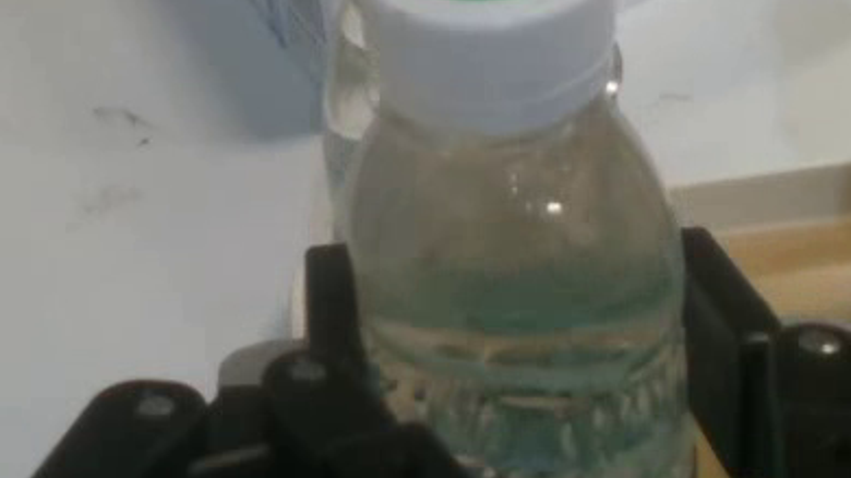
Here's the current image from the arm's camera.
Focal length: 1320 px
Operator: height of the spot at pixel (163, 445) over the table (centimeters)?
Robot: 19.2 centimetres
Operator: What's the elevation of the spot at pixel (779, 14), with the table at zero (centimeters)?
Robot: 0.0 centimetres
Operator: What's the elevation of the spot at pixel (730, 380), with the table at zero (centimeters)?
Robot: 16.4 centimetres
